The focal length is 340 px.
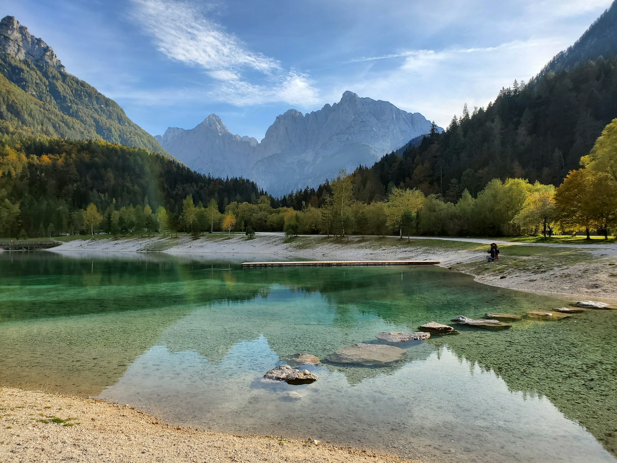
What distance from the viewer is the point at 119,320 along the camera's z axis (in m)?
19.5

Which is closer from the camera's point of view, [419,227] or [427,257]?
[427,257]

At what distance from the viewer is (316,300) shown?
2480 centimetres

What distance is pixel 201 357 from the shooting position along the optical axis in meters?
13.2

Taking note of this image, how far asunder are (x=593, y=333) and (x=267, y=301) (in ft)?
60.2

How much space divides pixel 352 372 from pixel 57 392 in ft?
28.8

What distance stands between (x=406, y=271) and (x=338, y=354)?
28.9 metres

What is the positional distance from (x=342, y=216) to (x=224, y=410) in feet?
225

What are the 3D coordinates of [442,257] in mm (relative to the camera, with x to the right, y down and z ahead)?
(18793, 3607, 48125)

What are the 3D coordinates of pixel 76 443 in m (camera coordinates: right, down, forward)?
(-4.23, 3.87, 6.25)

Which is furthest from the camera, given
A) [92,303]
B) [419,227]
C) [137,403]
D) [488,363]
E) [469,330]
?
[419,227]

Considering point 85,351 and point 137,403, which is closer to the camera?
point 137,403

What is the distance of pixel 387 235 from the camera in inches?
3049

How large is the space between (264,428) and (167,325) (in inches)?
487

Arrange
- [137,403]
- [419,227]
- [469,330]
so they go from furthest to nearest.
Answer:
[419,227] > [469,330] > [137,403]

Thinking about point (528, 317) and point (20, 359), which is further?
point (528, 317)

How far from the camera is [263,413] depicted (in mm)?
8539

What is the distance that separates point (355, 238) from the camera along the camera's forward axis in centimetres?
7506

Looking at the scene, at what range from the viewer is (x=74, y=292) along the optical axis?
99.7ft

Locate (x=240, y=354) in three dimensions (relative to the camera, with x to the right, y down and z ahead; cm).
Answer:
(-267, 480, 1333)

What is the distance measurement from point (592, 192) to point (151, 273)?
53129 mm

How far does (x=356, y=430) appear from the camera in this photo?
7.61 m

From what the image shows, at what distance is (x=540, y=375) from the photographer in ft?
34.9
